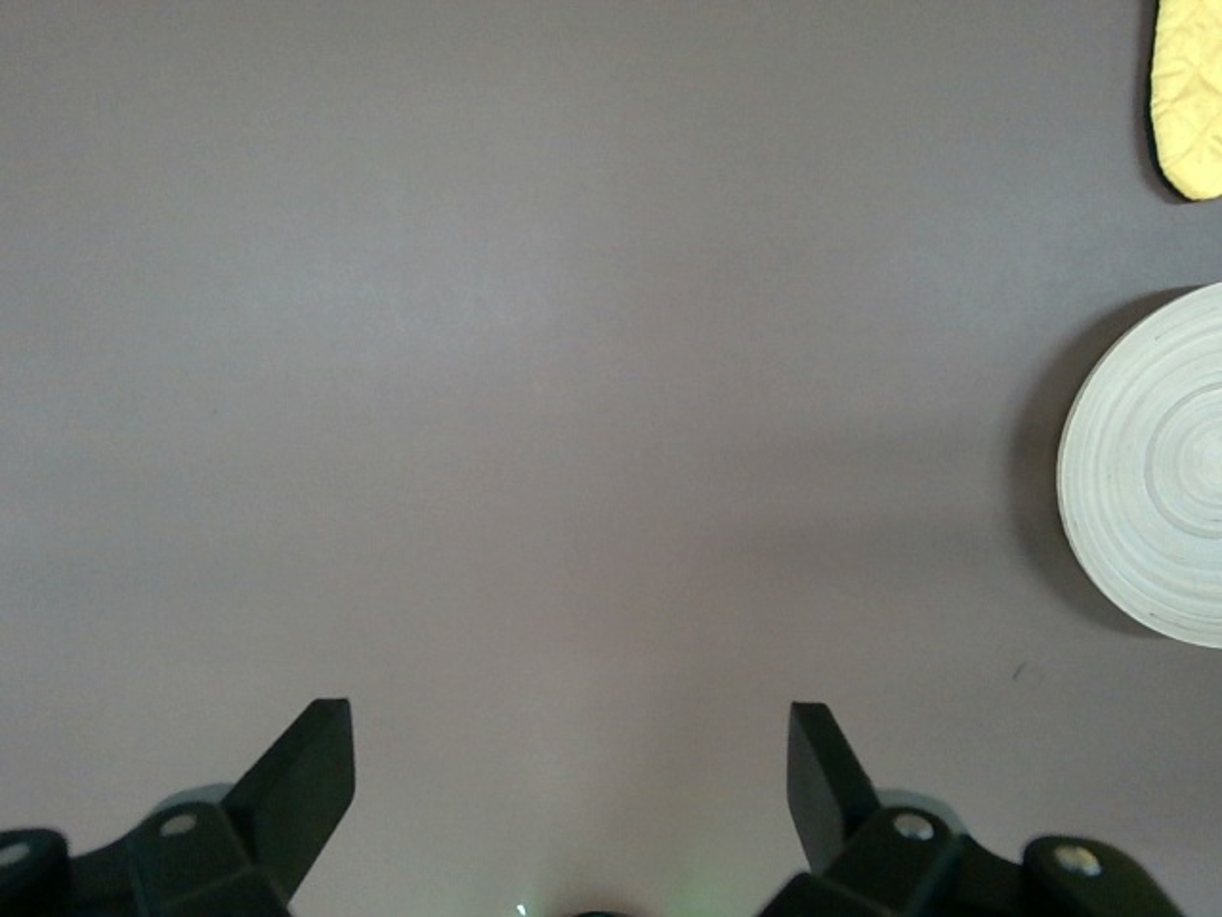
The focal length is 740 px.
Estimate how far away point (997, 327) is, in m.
0.613
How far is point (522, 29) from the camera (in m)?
0.594
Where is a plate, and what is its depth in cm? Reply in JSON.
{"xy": [1138, 463], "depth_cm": 60.6}
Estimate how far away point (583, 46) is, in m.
0.594
